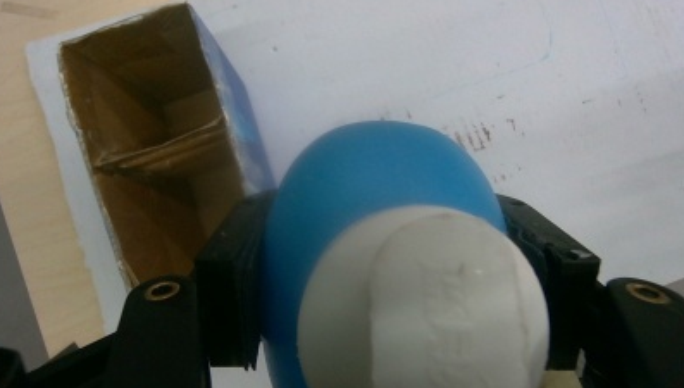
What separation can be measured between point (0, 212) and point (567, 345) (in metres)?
1.453

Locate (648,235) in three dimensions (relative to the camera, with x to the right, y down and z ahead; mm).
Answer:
(367, 50, 445)

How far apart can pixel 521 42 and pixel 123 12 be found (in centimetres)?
47.6

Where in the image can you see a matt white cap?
(428, 302)

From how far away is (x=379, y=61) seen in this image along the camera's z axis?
43.8cm

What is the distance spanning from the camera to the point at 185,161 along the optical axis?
1.099 feet

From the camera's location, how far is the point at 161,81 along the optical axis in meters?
0.369

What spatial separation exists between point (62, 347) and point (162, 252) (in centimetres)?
25.0

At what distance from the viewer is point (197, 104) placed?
42.5cm

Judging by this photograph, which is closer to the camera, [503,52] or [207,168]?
[207,168]

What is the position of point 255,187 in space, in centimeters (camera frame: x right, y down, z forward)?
(-6.5, -0.5, 28.5)

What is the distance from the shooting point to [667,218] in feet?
1.463

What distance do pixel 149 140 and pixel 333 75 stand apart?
8.31 inches

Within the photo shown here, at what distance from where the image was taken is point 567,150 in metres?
0.443

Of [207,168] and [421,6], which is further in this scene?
[421,6]

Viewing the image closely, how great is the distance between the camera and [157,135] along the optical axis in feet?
1.273

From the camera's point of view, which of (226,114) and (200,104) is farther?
(200,104)

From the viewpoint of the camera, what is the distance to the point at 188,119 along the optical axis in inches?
16.68
